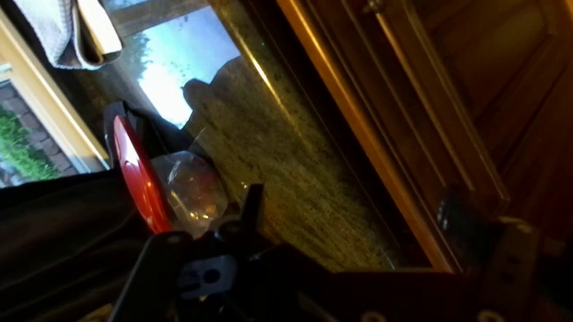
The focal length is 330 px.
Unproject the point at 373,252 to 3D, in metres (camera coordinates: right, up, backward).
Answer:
(0.088, -0.095, -0.344)

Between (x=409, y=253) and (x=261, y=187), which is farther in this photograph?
(x=409, y=253)

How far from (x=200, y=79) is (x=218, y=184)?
0.664 feet

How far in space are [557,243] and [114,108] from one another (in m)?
0.785

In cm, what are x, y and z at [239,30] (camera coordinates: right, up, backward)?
(-4.4, 12.0, -29.7)

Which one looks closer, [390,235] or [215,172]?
[390,235]

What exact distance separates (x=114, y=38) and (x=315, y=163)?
41.4 cm

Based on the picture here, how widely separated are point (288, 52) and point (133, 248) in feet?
1.972

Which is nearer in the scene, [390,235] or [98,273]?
[390,235]

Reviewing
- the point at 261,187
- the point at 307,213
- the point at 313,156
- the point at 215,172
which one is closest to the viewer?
the point at 261,187

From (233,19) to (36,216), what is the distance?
56.7 centimetres

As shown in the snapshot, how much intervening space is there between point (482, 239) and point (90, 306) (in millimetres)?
770

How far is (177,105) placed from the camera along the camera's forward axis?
495 mm

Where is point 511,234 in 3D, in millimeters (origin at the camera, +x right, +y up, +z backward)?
(77, -25, -113)

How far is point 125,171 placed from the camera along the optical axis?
509 millimetres

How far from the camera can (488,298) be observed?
7.5cm

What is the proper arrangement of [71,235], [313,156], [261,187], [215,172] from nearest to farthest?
[261,187], [313,156], [215,172], [71,235]

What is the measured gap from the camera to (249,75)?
1.051ft

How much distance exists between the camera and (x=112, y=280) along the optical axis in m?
0.691

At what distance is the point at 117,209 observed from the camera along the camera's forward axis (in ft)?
2.213

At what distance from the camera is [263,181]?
43.1cm

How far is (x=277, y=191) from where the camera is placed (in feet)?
1.371

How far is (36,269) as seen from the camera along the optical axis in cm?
59.9
